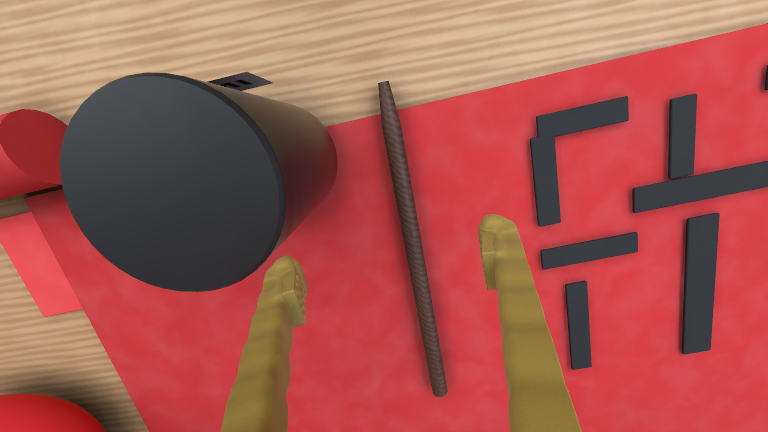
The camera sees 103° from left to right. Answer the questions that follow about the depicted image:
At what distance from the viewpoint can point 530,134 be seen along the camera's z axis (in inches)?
15.56

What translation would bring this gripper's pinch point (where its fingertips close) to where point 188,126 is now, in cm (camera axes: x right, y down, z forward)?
(-12.0, -7.6, 1.4)

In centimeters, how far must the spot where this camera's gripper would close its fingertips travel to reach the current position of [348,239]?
27.1

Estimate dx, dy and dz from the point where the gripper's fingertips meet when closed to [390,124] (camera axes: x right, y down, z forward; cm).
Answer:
(0.4, -13.2, 20.0)

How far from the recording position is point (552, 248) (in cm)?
43.0

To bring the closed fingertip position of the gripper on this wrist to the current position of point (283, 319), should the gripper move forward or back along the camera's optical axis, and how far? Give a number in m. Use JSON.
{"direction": "back", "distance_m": 0.052}

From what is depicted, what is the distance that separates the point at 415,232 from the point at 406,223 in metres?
0.018

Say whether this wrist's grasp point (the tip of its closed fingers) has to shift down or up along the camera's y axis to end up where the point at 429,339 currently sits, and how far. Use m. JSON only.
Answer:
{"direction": "down", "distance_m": 0.157}

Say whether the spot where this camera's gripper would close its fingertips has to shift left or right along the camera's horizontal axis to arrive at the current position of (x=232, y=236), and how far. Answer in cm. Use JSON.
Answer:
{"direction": "left", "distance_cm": 10.3}

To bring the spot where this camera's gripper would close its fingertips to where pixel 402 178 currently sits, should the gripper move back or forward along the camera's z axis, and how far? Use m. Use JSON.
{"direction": "forward", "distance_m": 0.217}

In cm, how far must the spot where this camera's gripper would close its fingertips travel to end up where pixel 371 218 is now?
25.8

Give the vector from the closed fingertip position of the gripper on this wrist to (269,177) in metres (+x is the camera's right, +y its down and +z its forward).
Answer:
(-0.075, -0.046, 0.021)

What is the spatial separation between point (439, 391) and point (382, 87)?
0.443 metres

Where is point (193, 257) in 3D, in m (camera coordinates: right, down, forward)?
(-0.128, 0.028, 0.209)

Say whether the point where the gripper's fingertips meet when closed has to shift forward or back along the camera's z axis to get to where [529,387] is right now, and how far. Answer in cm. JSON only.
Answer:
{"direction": "back", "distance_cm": 10.6}

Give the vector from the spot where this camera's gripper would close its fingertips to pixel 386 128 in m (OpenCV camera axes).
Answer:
(0.000, -0.128, 0.203)

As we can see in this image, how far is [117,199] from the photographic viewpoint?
0.652ft

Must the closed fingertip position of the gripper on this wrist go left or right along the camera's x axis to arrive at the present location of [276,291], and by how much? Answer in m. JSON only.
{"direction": "left", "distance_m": 0.051}

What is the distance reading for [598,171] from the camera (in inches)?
15.99
